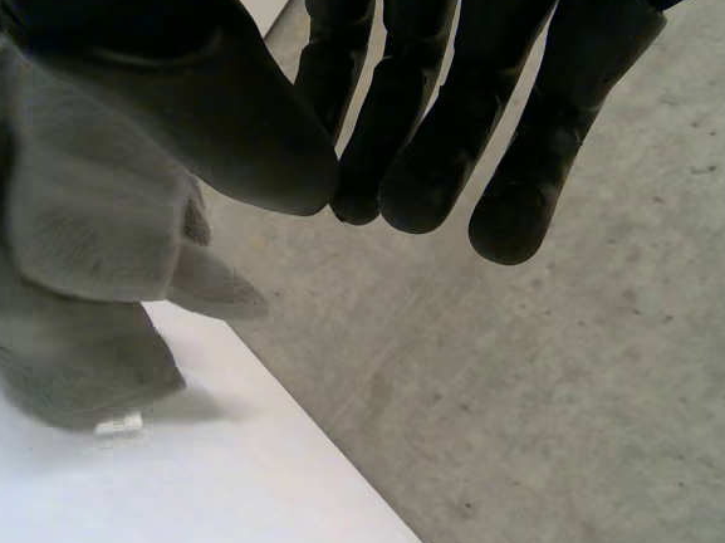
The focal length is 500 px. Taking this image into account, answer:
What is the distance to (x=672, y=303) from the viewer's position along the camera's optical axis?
22.48 inches

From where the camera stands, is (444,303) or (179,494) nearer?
(179,494)

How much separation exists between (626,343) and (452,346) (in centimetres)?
20.8

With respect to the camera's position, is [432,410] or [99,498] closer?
[99,498]

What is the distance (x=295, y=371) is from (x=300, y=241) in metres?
0.209

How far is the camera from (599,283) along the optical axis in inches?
23.96

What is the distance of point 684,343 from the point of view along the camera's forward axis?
55.9 centimetres

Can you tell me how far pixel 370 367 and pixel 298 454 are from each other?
6.31 inches

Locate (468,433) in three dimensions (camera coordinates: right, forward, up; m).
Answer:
(0.136, 0.645, -0.208)

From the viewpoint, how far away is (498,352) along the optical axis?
647 mm

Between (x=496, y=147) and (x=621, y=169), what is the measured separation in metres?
0.161

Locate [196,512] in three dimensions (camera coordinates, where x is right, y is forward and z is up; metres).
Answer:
(-0.146, 0.432, -0.211)

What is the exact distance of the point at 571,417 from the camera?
0.596 m

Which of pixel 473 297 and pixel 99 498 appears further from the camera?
pixel 473 297

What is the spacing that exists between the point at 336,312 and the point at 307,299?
58 mm

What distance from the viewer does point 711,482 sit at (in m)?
0.527

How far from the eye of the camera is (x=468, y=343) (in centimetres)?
66.6

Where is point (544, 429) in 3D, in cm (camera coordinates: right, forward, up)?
(22.0, 60.6, -19.1)

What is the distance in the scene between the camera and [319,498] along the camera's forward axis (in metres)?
0.577

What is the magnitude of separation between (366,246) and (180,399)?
1.129 feet

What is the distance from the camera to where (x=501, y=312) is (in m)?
0.654
